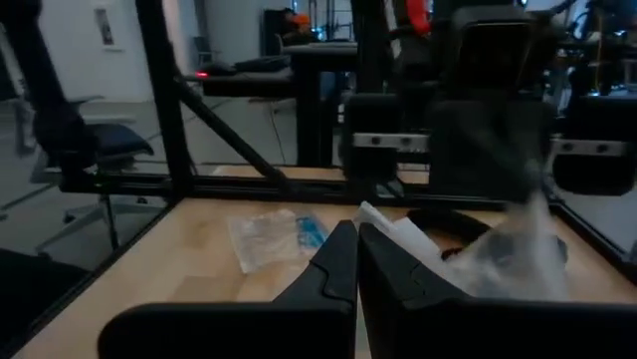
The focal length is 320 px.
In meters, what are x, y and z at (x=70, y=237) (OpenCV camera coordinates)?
(-1.343, 0.306, 1.712)

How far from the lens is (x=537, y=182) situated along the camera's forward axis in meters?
0.145

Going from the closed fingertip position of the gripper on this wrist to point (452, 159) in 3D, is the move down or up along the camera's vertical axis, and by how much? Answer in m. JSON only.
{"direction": "up", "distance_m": 0.031}

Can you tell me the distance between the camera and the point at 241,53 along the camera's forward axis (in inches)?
190.84

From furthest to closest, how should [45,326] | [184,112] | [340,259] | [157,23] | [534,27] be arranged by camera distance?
[184,112] → [157,23] → [45,326] → [534,27] → [340,259]

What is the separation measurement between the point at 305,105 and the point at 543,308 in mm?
1011

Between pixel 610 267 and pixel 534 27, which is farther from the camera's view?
pixel 610 267

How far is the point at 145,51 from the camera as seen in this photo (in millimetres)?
541

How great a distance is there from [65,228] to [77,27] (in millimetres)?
3346

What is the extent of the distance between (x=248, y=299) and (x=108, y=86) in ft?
15.742

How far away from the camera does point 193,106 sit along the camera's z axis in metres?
0.586

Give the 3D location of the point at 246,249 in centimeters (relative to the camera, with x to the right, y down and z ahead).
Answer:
(-11.3, 10.4, 48.8)

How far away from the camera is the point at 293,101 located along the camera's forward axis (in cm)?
104.6

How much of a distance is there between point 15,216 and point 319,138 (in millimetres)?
2057

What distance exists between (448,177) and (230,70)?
97.0 centimetres

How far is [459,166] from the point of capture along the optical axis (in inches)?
7.64

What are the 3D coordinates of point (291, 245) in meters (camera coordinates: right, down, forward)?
(-0.047, 0.100, 0.499)

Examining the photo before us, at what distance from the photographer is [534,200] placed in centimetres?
14.5

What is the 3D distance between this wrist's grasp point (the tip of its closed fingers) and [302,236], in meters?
0.419

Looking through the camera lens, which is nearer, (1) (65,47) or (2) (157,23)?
(2) (157,23)

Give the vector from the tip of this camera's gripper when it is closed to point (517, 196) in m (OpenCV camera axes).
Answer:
(0.080, -0.011, 0.039)

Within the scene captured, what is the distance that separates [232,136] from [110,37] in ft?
14.813

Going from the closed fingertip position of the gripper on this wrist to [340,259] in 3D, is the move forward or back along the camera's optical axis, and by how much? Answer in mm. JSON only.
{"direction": "back", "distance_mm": 33}

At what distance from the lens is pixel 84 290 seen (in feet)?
1.357

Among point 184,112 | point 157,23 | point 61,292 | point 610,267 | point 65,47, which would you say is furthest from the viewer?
point 65,47

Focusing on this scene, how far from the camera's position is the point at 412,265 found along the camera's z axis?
2.86 inches

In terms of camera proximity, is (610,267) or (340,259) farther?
(610,267)
